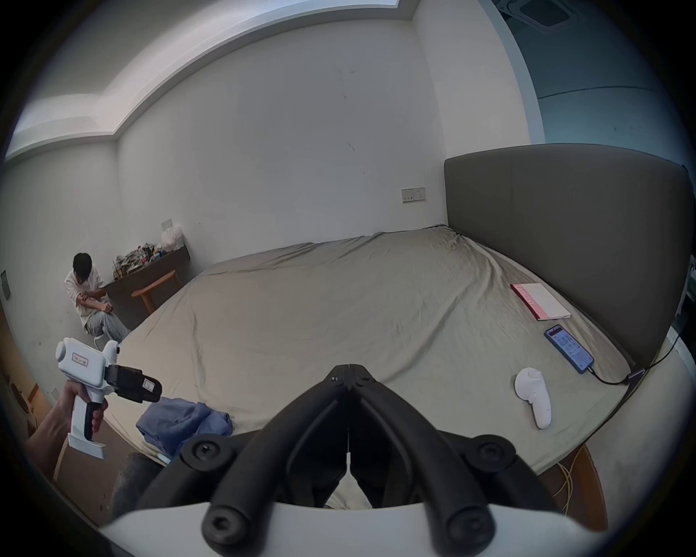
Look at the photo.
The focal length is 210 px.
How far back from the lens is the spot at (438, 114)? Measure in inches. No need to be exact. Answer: Around 42 inches.
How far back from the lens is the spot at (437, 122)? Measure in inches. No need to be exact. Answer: Around 43 inches.
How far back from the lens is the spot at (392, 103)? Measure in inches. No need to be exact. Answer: Around 42 inches.
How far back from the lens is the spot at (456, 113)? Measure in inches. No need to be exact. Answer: Around 35 inches.
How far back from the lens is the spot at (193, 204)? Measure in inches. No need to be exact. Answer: Around 54 inches.
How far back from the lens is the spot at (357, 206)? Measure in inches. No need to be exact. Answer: Around 55 inches.
